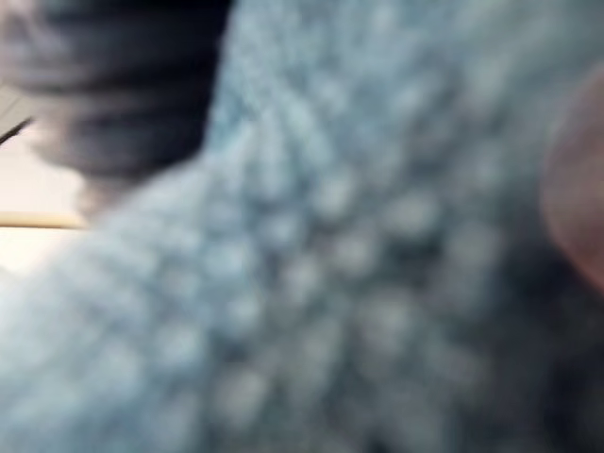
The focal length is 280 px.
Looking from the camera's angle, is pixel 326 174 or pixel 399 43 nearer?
pixel 399 43

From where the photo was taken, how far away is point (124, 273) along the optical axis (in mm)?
95

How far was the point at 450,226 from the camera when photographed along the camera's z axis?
0.081 metres

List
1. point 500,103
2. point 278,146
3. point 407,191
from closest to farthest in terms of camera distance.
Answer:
point 500,103 → point 407,191 → point 278,146

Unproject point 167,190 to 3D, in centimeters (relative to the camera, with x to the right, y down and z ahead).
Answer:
(-5.0, -1.8, 11.2)

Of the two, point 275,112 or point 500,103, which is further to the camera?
point 275,112

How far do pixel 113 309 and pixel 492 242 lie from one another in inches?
4.16

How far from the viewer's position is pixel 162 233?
97mm

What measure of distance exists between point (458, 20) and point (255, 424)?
10.8cm

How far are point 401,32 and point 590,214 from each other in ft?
0.200

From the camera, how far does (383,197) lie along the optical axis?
8.9 cm

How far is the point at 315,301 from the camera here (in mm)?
86

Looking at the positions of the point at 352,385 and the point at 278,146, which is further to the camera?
the point at 278,146

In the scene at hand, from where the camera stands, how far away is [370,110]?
10.2 cm

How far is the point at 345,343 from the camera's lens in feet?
0.253

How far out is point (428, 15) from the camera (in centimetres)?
7.2

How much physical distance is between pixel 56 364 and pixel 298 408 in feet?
0.242

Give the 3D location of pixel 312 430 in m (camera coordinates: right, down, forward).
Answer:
(0.004, 0.047, 0.068)

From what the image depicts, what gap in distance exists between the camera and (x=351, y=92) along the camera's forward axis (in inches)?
4.20

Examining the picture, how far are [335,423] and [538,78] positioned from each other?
0.089 meters

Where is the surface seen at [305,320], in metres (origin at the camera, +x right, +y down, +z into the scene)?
(0.003, 0.025, 0.083)

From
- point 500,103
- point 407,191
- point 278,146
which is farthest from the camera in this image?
point 278,146
